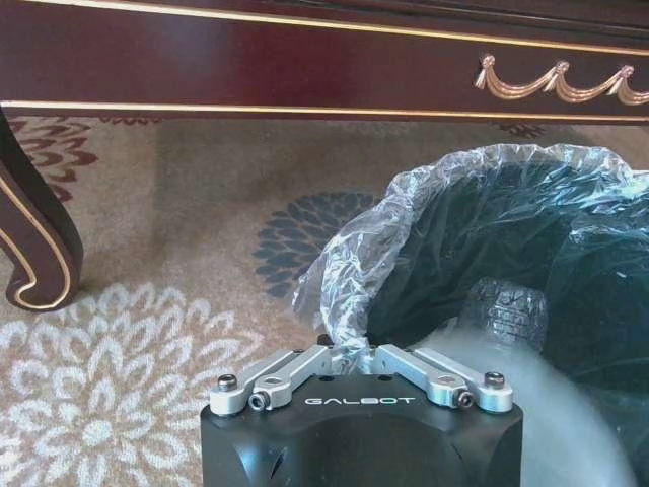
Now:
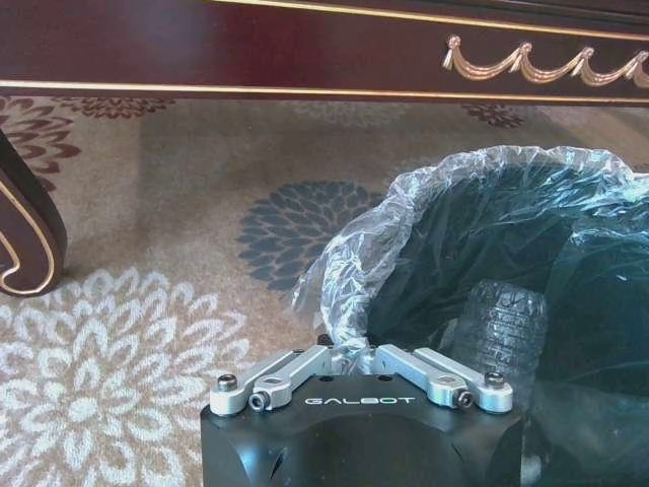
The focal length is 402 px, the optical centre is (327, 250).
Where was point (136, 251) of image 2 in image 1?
[152, 264]
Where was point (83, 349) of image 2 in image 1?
[98, 368]
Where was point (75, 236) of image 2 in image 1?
[91, 249]
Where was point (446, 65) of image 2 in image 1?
[479, 84]
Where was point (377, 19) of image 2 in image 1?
[409, 38]
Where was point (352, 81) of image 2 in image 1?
[380, 101]
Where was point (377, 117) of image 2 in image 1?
[396, 125]
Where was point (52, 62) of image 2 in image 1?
[73, 83]
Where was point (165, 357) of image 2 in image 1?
[181, 379]
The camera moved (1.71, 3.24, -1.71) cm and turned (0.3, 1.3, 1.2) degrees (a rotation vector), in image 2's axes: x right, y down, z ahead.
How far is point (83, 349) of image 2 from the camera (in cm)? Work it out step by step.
Same point in image 1: (98, 368)
Lens distortion: small
Without the rotation = (98, 368) rotated by (-0.3, -1.3, -1.2) degrees = (88, 377)
Shift in y = 377 - 349 = 28 px
Pixels from centre = 377 - 250 = 127 px
Depth = (focal length × move down - pixels from centre × move ahead) / shift = (402 × 3.24 - 127 × (-1.71)) / 28 = (1302.48 - (-217.17)) / 28 = 1519.65 / 28 = 54.3 cm
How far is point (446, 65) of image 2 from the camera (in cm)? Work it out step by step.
Same point in image 1: (479, 84)
Lens distortion: small
Without the rotation = (479, 84) rotated by (-0.3, -1.3, -1.2) degrees = (465, 85)
Shift in y = 85 - 65 = 20 px
Pixels from centre = 85 - 250 = -165 px
Depth = (focal length × move down - pixels from centre × move ahead) / shift = (402 × 3.24 - (-165) × (-1.71)) / 20 = (1302.48 - 282.15) / 20 = 1020.33 / 20 = 51.0 cm
